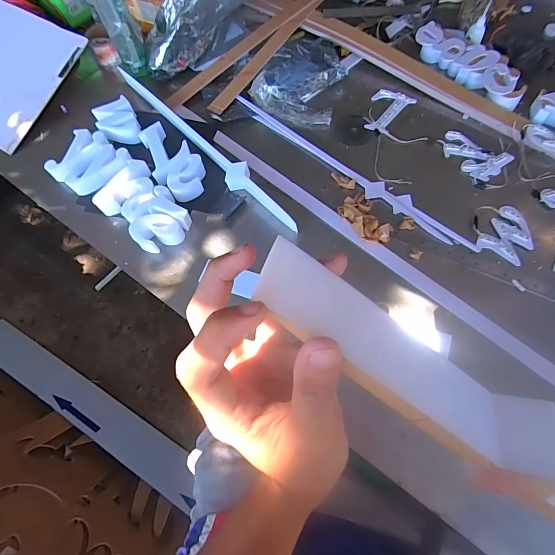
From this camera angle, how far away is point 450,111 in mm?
810

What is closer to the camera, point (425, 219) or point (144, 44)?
point (425, 219)

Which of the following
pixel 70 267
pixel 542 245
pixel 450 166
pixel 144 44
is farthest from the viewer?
pixel 70 267

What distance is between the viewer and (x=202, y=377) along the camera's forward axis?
5.48 inches

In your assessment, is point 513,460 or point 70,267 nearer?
point 513,460

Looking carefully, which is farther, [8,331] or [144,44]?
[8,331]

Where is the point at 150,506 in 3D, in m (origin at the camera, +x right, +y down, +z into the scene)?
(-0.414, 0.748, 1.141)

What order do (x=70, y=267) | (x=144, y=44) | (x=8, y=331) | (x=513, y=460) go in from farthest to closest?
(x=70, y=267) > (x=8, y=331) > (x=144, y=44) > (x=513, y=460)

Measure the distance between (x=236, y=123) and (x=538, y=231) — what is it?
675mm

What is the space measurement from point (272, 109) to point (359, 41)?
310 millimetres

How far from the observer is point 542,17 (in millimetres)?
933

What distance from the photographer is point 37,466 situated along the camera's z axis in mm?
1045

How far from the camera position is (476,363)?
586 millimetres

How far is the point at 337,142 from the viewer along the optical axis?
2.526 ft

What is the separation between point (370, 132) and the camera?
78.6cm

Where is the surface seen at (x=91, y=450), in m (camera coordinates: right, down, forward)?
(-0.660, 0.612, 1.237)

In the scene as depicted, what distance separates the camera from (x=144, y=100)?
84.3cm

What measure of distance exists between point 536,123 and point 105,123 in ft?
3.14

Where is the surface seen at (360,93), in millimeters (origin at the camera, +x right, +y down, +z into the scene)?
(196, -437, 827)

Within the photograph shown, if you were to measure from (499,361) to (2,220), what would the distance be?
6.733ft

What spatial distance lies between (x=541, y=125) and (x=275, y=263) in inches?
36.02

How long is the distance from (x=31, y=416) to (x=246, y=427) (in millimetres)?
1400

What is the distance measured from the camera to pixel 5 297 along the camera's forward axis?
1.52m
